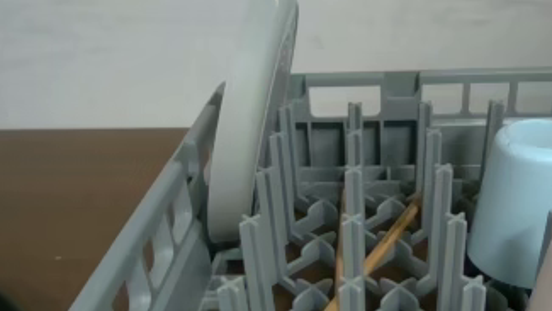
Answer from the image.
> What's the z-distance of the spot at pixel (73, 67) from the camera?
around 66cm
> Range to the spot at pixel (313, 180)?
around 50cm
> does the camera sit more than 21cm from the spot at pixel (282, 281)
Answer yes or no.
yes
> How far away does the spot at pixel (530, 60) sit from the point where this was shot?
around 57cm
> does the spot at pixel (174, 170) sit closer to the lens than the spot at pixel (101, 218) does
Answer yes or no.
yes
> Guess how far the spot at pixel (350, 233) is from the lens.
around 28cm
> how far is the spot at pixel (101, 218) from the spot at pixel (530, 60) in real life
around 46cm
